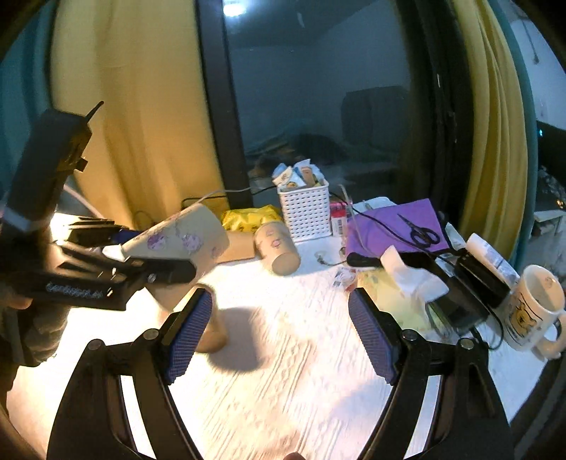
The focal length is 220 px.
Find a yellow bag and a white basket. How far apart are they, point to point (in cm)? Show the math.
Yellow bag: at (248, 219), depth ≈ 46.4 cm
White basket: at (305, 208), depth ≈ 43.5 cm
Gap in the image plane ≈ 12.0 cm
Depth gap = 46.4 − 43.5 = 2.9 cm
Total distance = √(gap in the image plane² + depth gap²) = √(12.0² + 2.9²) = 12.3 cm
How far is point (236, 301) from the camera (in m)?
0.339
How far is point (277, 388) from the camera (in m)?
0.202
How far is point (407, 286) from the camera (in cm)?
22.7
